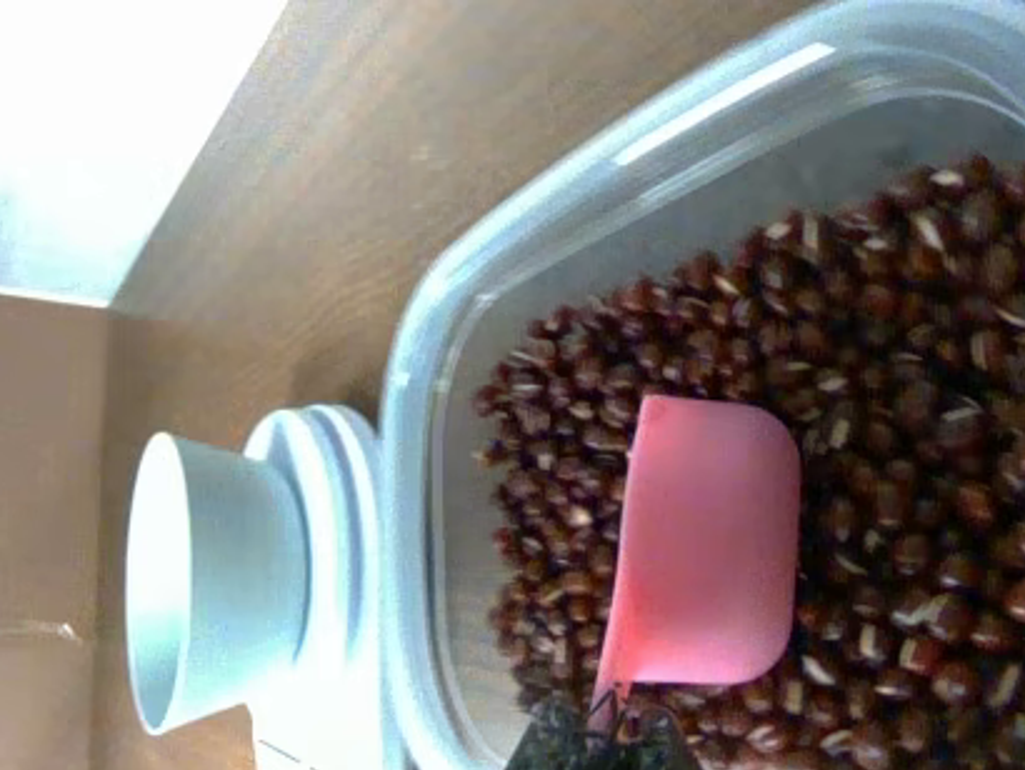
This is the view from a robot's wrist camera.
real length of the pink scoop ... 0.044m.
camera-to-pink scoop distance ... 0.121m.
